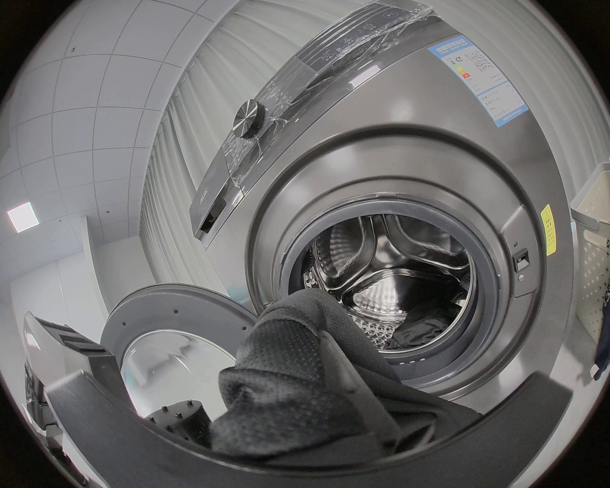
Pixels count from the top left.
| more distant of the spot at x=253, y=293 / the spot at x=346, y=304 | the spot at x=346, y=304 |
| deeper object, the spot at x=185, y=359 vs the spot at x=197, y=253 | the spot at x=197, y=253 |
| estimated 3D distance, the spot at x=357, y=159 to the spot at x=418, y=373 | 33.5 centimeters |
